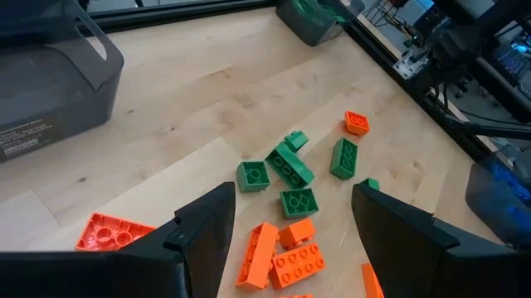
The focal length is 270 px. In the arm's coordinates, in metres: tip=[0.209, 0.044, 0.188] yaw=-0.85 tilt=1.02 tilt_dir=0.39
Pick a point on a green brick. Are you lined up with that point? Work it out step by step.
Green brick: pixel (288, 165)
Going straight down, the gripper lands at: (181, 276)
Offset right in the image: about 0.110 m
Offset up in the image: about 0.140 m
Image right, in the arm's axes = (cos(yaw), sin(yaw)) = (cos(-0.85), sin(-0.85)) = (0.660, -0.751)
Image up, in the arm's axes = (-sin(yaw), cos(yaw)) = (0.751, 0.660)
Move = offset right * image right + offset up * image up = 0.110 * (0.660, -0.751) + 0.140 * (0.751, 0.660) = (0.178, 0.010) m
Goal = tip + move = (0.209, 0.044) + (0.178, 0.010) = (0.387, 0.054) m
Length of the move = sqrt(0.178^2 + 0.010^2) = 0.178 m
Lined up (within 0.02 m)? 0.178 >= 0.02, so no
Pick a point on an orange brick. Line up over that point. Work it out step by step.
Orange brick: pixel (299, 263)
Going straight down, the gripper lands at: (181, 276)
Offset right in the image: about 0.123 m
Offset up in the image: about 0.019 m
Image right, in the arm's axes = (cos(yaw), sin(yaw)) = (cos(-0.85), sin(-0.85)) = (0.660, -0.751)
Image up, in the arm's axes = (-sin(yaw), cos(yaw)) = (0.751, 0.660)
Move = offset right * image right + offset up * image up = 0.123 * (0.660, -0.751) + 0.019 * (0.751, 0.660) = (0.095, -0.080) m
Goal = tip + move = (0.209, 0.044) + (0.095, -0.080) = (0.304, -0.036) m
Length of the move = sqrt(0.095^2 + (-0.080)^2) = 0.124 m
Lined up before the move (within 0.02 m)? 0.124 >= 0.02, so no
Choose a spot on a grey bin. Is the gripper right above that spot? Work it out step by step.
Grey bin: pixel (60, 79)
Going straight down, the gripper lands at: (181, 276)
Offset right in the image: about -0.173 m
Offset up in the image: about 0.196 m
Image right, in the arm's axes = (cos(yaw), sin(yaw)) = (cos(-0.85), sin(-0.85)) = (0.660, -0.751)
Image up, in the arm's axes = (-sin(yaw), cos(yaw)) = (0.751, 0.660)
Move = offset right * image right + offset up * image up = -0.173 * (0.660, -0.751) + 0.196 * (0.751, 0.660) = (0.033, 0.259) m
Goal = tip + move = (0.209, 0.044) + (0.033, 0.259) = (0.242, 0.303) m
Length of the move = sqrt(0.033^2 + 0.259^2) = 0.261 m
Lined up (within 0.02 m)? 0.261 >= 0.02, so no
